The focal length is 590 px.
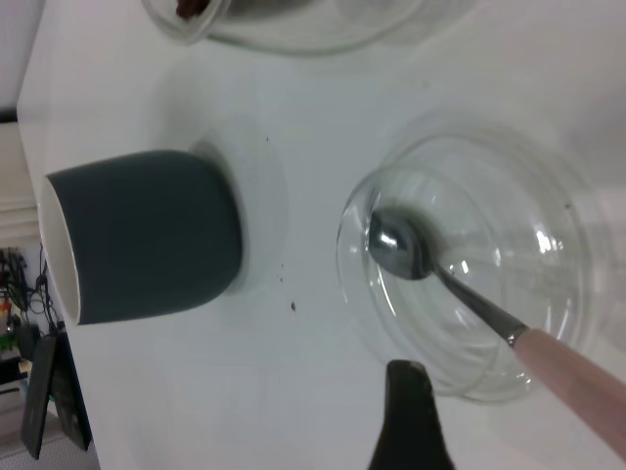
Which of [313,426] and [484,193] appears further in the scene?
[313,426]

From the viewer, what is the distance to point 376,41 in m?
0.21

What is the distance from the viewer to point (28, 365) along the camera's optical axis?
2.16 m

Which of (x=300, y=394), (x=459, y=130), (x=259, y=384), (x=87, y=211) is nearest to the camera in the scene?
(x=459, y=130)

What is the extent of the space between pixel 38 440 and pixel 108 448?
586 mm

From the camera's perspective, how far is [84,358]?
797mm

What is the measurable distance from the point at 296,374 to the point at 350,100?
0.15 meters

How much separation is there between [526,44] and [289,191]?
0.454 feet

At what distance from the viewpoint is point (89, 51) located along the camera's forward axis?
0.51 metres

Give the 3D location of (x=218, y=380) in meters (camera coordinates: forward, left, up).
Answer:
(0.404, 0.060, -0.095)

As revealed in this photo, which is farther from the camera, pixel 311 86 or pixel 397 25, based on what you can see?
pixel 311 86

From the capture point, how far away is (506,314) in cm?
18.3

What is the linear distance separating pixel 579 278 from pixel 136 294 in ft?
0.69

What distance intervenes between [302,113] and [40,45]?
1.682ft

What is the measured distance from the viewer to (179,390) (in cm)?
48.1

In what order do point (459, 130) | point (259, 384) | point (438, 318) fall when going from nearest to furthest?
point (459, 130), point (438, 318), point (259, 384)

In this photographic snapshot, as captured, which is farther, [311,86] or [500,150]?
[311,86]

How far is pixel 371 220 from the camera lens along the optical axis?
0.23 metres

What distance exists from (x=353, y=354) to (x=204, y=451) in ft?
0.80

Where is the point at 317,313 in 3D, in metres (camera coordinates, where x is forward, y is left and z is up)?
(0.281, -0.005, -0.035)

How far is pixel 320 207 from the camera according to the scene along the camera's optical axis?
26.1 centimetres

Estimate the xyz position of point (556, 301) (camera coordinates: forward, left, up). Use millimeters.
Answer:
(172, -71, -17)

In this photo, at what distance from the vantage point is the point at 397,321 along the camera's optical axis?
232 millimetres
